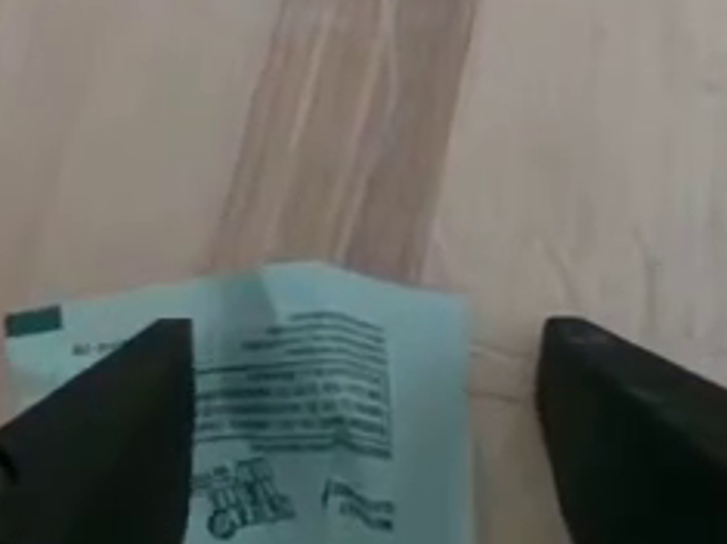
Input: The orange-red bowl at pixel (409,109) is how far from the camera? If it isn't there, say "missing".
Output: missing
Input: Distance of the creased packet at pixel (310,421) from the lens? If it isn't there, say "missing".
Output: 0.113 m
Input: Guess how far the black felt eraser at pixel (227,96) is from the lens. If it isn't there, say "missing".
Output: missing
